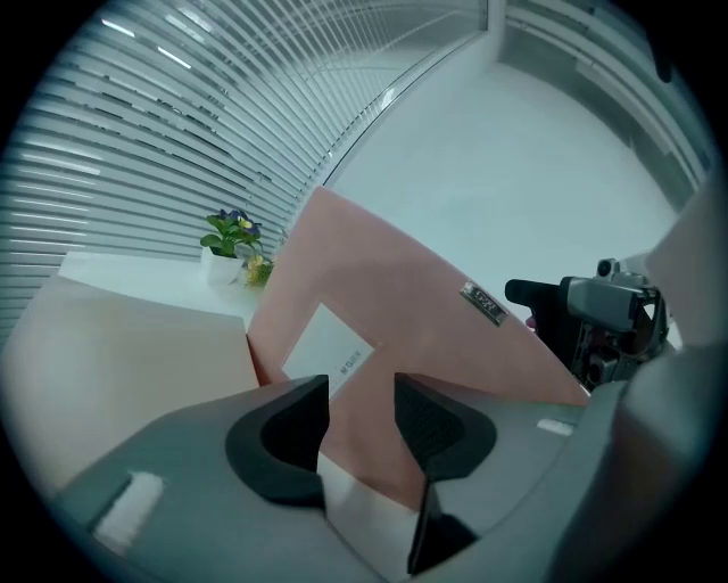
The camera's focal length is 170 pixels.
Say which is nearer to the lens: the spot at pixel (405, 391) or the spot at pixel (485, 237). Reply in plain English.
Answer: Checking the spot at pixel (405, 391) against the spot at pixel (485, 237), the one with less depth is the spot at pixel (405, 391).
Depth of the spot at pixel (278, 241) from the viewer? Reply in plain English.
Answer: The spot at pixel (278, 241) lies at roughly 491 millimetres from the camera.
Please identify which of the spot at pixel (282, 394) and the spot at pixel (329, 169) is nearest the camera. Reply in plain English.
Answer: Of the spot at pixel (282, 394) and the spot at pixel (329, 169), the lower depth value goes to the spot at pixel (282, 394).
How far does the camera sit from the spot at pixel (315, 152)? Reply in plain English.
Answer: From the viewpoint of this photo, the spot at pixel (315, 152) is 399 millimetres away.
how far is it the spot at pixel (315, 152) to the spot at pixel (282, 394)
Reply in plain English.
Answer: The segment joining the spot at pixel (315, 152) and the spot at pixel (282, 394) has a length of 553 millimetres.
Depth reading at the spot at pixel (437, 177)? Reply in plain English.
Answer: By my estimate, the spot at pixel (437, 177) is 601 millimetres from the camera.
What's the straight distance from the spot at pixel (405, 391) over to the spot at pixel (329, 169)? Reply in plain English.
Answer: A straight line from the spot at pixel (405, 391) to the spot at pixel (329, 169) would be 549 millimetres long.
